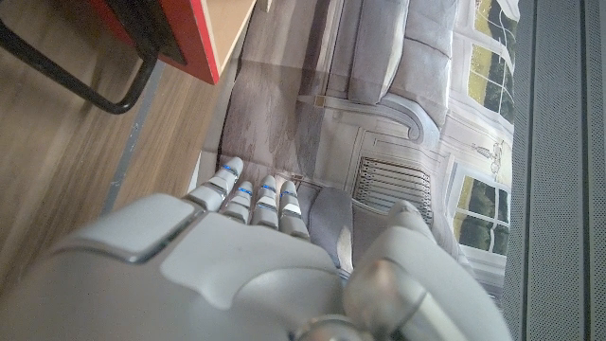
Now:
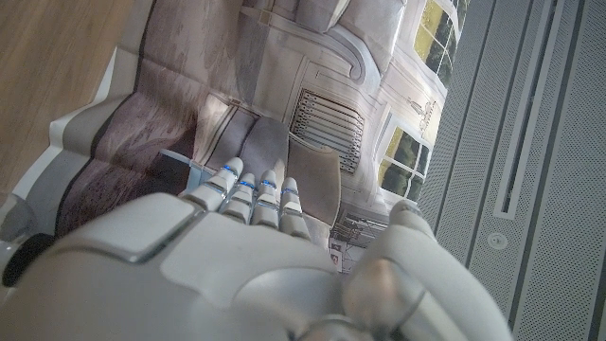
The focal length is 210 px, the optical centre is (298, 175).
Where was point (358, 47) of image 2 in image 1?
[412, 109]
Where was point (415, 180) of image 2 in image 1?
[498, 230]
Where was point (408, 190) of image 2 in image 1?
[493, 243]
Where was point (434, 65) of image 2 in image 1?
[494, 105]
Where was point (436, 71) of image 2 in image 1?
[498, 110]
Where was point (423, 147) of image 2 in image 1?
[500, 191]
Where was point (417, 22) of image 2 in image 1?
[466, 70]
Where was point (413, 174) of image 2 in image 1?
[495, 224]
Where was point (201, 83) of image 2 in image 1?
[267, 166]
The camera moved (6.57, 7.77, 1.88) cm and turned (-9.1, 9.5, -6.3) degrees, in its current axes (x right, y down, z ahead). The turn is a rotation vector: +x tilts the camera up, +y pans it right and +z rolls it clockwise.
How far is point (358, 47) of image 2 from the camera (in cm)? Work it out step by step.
Same point in image 1: (412, 109)
Lens distortion: small, but non-square pixels can throw off triangulation
Depth ≈ 49.4 cm
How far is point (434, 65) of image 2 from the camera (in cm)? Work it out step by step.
Same point in image 1: (494, 105)
Lens distortion: small, but non-square pixels can throw off triangulation
Depth ≈ 62.2 cm
